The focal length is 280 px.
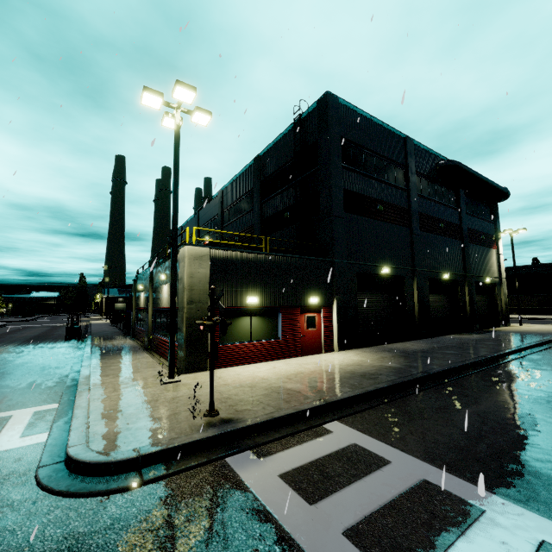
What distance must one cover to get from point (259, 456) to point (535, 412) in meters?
7.07

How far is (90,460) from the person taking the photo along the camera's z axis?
179 inches

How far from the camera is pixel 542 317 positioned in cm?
4097

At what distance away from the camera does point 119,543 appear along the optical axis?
10.7ft

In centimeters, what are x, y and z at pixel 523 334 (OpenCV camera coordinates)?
(1900, 448, 2122)

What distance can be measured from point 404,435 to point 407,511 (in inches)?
92.5

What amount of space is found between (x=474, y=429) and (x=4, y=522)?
833 cm

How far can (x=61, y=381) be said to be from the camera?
10.5 m

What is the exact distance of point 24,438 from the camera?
235 inches

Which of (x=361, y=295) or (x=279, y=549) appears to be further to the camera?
(x=361, y=295)

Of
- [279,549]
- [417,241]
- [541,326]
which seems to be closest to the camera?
[279,549]

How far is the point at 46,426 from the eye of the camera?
6.55 metres

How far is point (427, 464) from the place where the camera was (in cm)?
479

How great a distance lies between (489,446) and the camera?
536 cm

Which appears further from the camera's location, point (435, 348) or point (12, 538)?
point (435, 348)

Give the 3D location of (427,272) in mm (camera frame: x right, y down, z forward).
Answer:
(11414, -293, 20812)

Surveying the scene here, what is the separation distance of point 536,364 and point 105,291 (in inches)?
3477

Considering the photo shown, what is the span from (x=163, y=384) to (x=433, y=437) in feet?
24.9

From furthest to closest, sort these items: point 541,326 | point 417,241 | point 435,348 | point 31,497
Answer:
1. point 541,326
2. point 417,241
3. point 435,348
4. point 31,497

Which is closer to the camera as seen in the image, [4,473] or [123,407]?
[4,473]

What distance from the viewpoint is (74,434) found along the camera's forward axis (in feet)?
18.0

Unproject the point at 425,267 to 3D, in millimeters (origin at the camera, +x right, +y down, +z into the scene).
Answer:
(11242, -616, 20734)

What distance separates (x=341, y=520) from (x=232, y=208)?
26555mm
